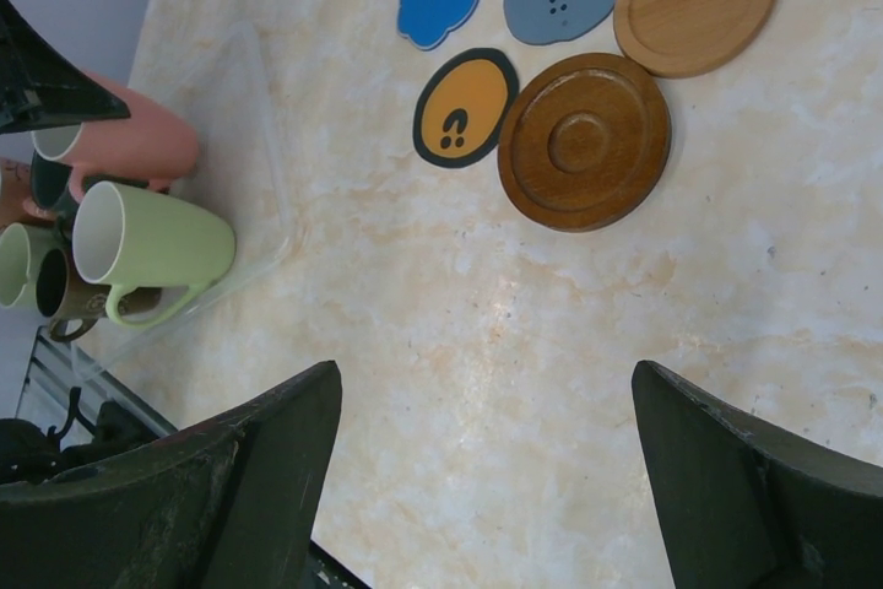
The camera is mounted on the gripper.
The separation between the fingertips and the pale green cup at pixel (151, 242) measures 391mm.
Relative to my fingers, the orange black-rimmed coaster at pixel (469, 92) is on my left.
Ignoring sideways offset, the orange black-rimmed coaster at pixel (469, 92) is ahead of the fingertips along the gripper's pointing direction by 275mm.
